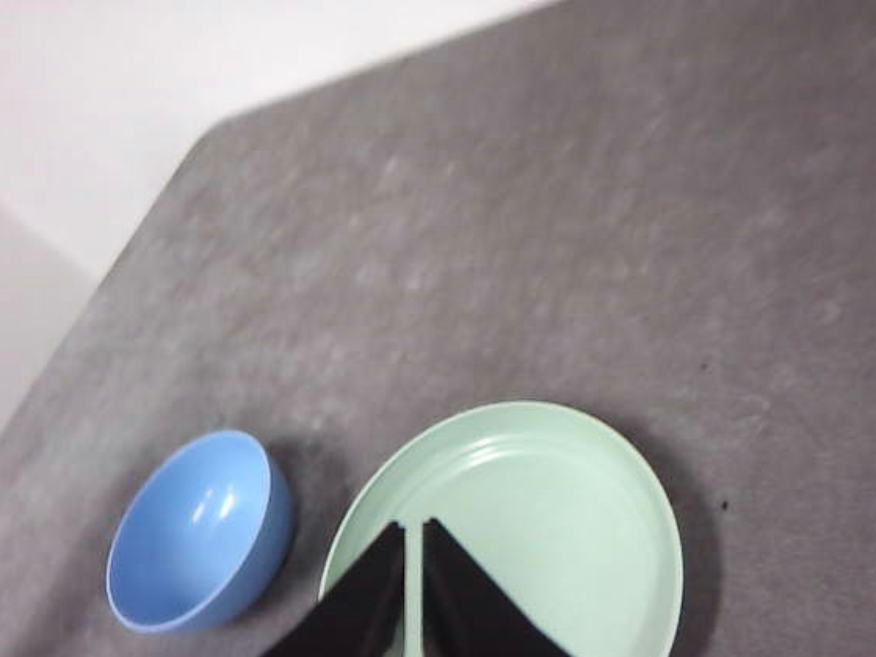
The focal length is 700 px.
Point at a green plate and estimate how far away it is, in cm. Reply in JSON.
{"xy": [553, 518], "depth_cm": 37.9}
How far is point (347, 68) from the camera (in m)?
0.855
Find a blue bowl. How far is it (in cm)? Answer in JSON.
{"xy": [196, 530], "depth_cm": 50.6}
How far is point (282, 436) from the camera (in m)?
0.540
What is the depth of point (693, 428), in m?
0.368
